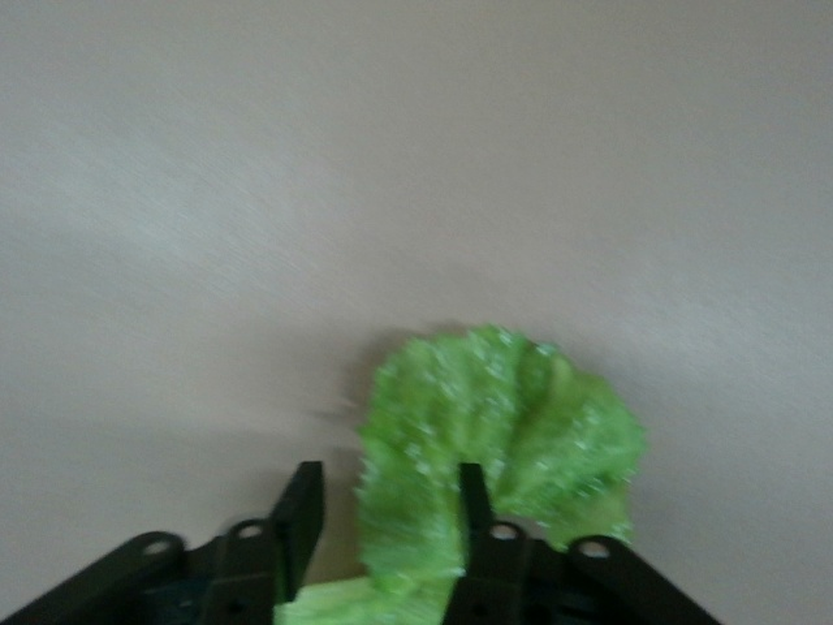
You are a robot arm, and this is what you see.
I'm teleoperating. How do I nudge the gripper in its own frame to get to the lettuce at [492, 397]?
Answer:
right: 3.6 centimetres; up: 3.3 centimetres; forward: 1.7 centimetres
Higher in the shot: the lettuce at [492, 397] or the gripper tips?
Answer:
the lettuce at [492, 397]
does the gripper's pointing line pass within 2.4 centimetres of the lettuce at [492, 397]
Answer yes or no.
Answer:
no
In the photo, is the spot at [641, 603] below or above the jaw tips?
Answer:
below
